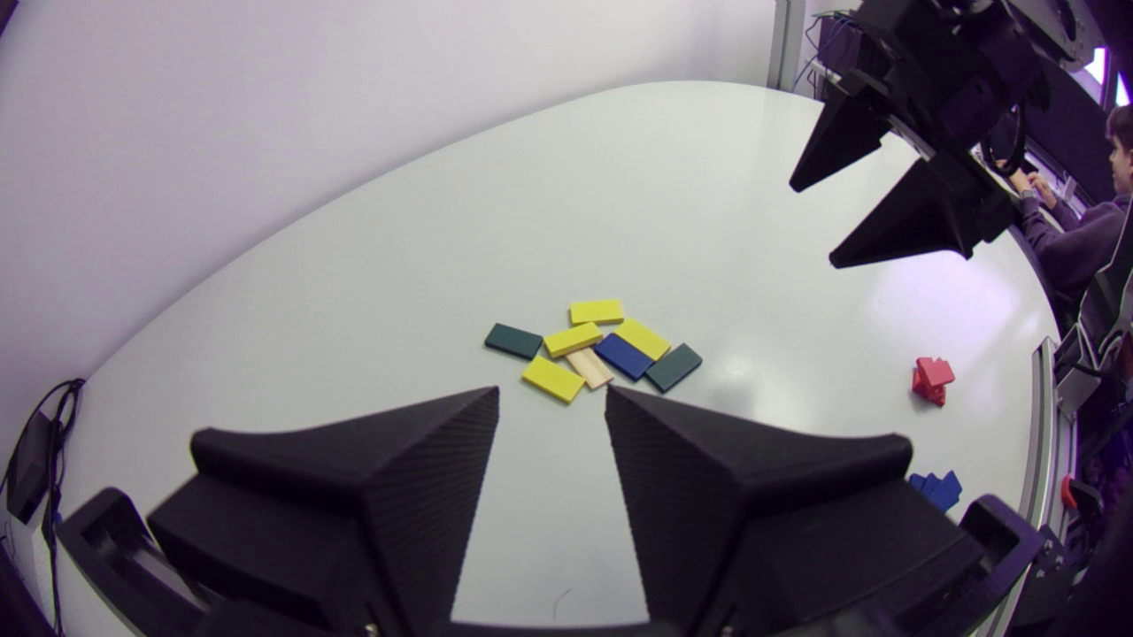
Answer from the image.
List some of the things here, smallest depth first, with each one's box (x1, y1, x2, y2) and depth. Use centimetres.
yellow block: [521, 356, 585, 404]; 28.1 cm
dark green block: [645, 344, 703, 393]; 28.5 cm
beige wooden block: [566, 348, 613, 389]; 29.2 cm
blue block: [593, 334, 653, 381]; 29.7 cm
yellow block: [544, 323, 604, 357]; 30.3 cm
yellow block: [614, 318, 670, 361]; 30.6 cm
dark green block: [484, 323, 543, 360]; 30.8 cm
yellow block: [570, 299, 624, 325]; 32.2 cm

